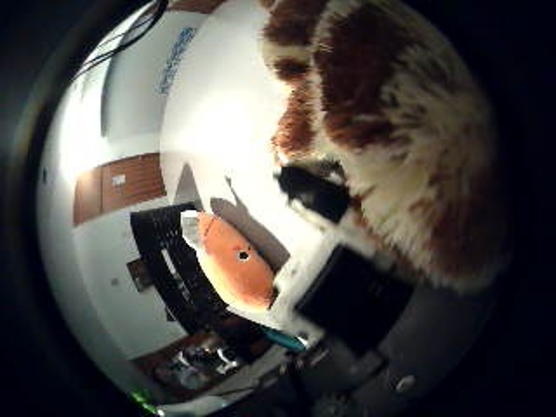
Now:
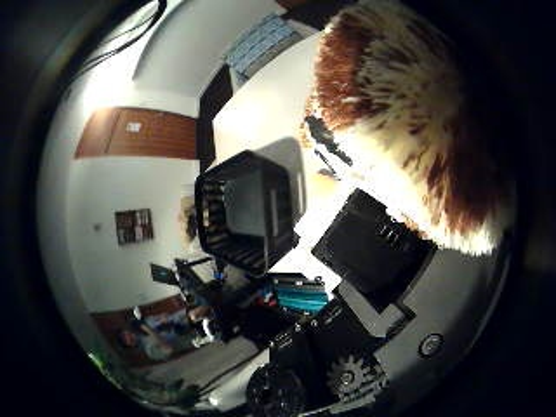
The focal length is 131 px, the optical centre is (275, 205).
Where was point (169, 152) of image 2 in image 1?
[157, 192]
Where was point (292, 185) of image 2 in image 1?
hidden
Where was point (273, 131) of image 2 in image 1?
[177, 162]
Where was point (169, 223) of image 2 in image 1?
hidden
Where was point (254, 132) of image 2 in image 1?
[172, 168]
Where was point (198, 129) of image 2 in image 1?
hidden
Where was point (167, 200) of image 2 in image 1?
hidden
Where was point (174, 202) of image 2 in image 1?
hidden
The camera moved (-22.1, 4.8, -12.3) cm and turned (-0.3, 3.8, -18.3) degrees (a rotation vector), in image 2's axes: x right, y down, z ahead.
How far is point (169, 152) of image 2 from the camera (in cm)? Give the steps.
Same point in image 1: (157, 192)
Lens distortion: too large to triangulate
Estimated depth ≈ 215.1 cm
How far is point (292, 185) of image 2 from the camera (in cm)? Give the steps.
Same point in image 1: hidden, so can't triangulate
Estimated depth ≈ 36.5 cm
